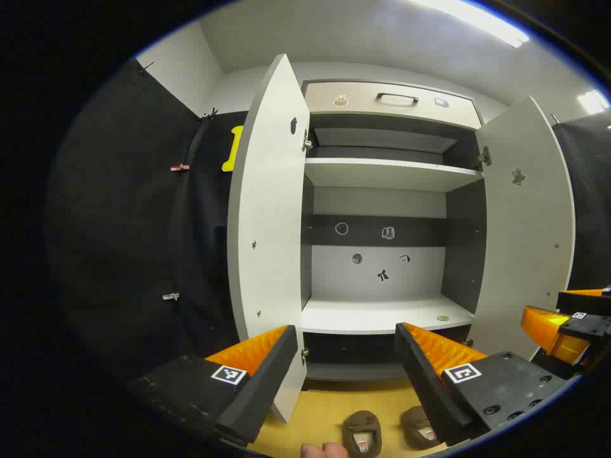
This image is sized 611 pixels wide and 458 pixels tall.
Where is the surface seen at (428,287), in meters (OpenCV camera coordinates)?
(0.456, 0.256, 0.641)

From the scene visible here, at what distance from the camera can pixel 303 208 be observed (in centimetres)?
58.5

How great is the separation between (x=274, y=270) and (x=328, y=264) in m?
0.436

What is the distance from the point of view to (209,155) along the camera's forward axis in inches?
39.76

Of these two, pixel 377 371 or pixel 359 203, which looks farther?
pixel 359 203

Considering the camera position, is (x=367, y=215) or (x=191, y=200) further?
(x=191, y=200)

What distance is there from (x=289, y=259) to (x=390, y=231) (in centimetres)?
44.7

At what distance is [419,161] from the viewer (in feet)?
2.169

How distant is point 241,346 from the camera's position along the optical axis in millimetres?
109

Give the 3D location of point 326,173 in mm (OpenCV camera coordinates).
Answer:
(56, -185, 574)

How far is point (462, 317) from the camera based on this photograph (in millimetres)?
382

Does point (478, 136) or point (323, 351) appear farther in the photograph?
point (323, 351)

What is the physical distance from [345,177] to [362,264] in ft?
1.157

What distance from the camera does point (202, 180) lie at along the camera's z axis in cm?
99.0

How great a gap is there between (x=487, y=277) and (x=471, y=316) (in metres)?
0.142

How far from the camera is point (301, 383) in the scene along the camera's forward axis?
1.278 ft

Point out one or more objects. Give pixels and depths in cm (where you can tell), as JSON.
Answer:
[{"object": "white shelf", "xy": [384, 315], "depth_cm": 49.1}, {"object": "cabinet", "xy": [384, 191], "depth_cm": 69.2}, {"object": "yellow floor", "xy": [320, 408]}]

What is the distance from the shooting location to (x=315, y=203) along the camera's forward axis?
73.6cm
